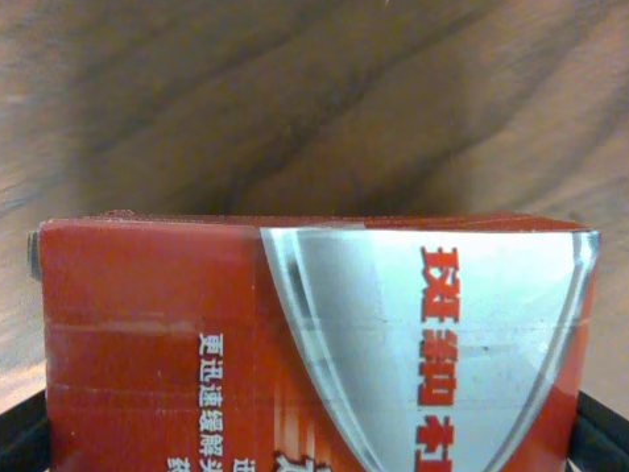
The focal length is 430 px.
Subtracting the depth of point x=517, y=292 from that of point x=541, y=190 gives 4.4 cm.
